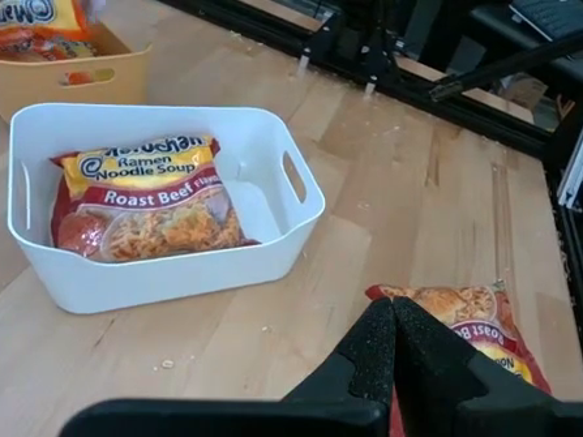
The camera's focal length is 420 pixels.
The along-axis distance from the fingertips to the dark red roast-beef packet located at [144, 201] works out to 195mm.
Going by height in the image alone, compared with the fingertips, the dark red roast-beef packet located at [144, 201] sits higher.
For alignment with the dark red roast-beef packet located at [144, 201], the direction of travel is left.
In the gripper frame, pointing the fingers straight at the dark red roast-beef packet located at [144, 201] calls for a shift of 158mm left and 22mm down.
